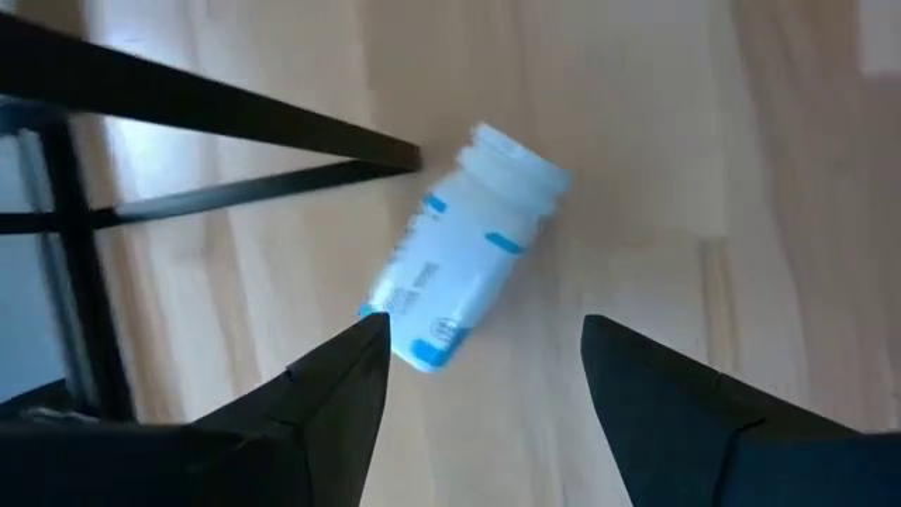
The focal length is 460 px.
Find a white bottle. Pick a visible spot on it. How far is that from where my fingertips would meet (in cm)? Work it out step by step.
Where the fingertips would meet: pixel (495, 337), depth ≈ 11.0 cm
White bottle: pixel (489, 202), depth ≈ 14.7 cm
Forward = object depth - fingertip depth = 14.7 - 11.0 = 3.7 cm
Right of the fingertips ≈ 0.1 cm
Down from the fingertips ≈ -3.7 cm
Distance = √(forward² + right² + down²) = √(3.7² + 0.1² + (-3.7)²) = 5.2 cm
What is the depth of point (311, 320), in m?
0.226
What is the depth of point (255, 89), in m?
0.218
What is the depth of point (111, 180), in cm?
25.0
